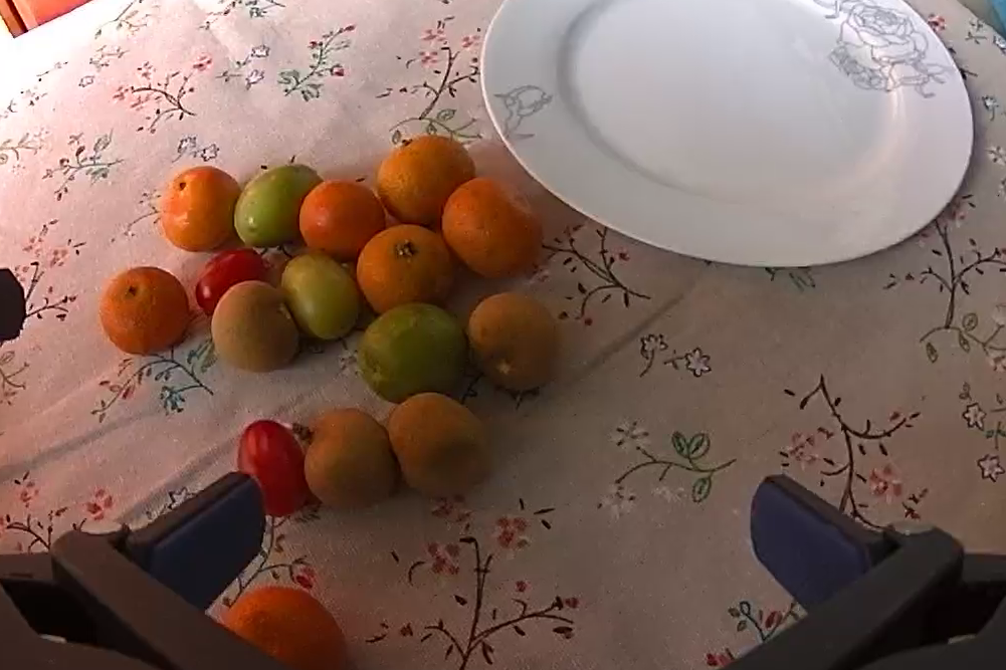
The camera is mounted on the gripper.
If a crop box centered on the round brown fruit at 442,444 were slid until it was centered on the red cherry tomato at 268,453, would it slide right or left?
Answer: Left
Approaching the red cherry tomato at 268,453 to sweep it apart from the round brown fruit at 442,444: come at it from the left or right, in camera terms?
Answer: Right
